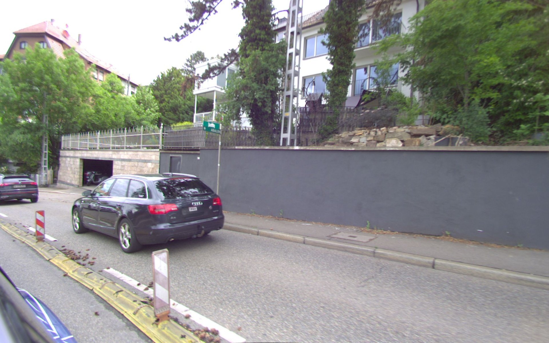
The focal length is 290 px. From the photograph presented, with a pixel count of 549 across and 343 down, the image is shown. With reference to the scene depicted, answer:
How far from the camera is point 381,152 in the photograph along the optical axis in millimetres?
6263

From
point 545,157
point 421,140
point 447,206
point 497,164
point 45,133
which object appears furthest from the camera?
point 45,133

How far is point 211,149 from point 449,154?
7.24 m

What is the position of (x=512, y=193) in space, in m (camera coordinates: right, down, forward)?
(4.09, 0.38, 4.82)

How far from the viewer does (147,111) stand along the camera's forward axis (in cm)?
3451

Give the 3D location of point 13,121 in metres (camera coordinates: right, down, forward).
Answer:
(-22.37, -4.15, 24.91)

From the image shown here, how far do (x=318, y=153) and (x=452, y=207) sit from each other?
3091 millimetres

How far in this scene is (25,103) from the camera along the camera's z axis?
2461 centimetres

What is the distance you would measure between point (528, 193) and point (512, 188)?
0.23 metres

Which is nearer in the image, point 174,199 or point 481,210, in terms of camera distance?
point 174,199

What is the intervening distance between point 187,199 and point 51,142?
96.4ft

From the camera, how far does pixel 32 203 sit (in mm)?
14708

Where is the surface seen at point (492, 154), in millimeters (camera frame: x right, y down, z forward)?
(3943, -284, 5069)

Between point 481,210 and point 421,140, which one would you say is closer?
point 481,210

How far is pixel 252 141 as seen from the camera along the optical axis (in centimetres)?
1260

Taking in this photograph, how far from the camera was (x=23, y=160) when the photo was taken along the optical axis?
2722 centimetres

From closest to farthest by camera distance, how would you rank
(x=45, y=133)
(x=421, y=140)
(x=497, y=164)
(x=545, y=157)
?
(x=545, y=157)
(x=497, y=164)
(x=421, y=140)
(x=45, y=133)

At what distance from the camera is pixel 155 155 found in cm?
1464

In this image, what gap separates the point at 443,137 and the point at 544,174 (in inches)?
65.3

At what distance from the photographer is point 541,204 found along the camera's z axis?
4592 millimetres

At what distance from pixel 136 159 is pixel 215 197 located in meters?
12.6

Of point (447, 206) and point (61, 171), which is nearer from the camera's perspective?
point (447, 206)

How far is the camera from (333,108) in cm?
1103
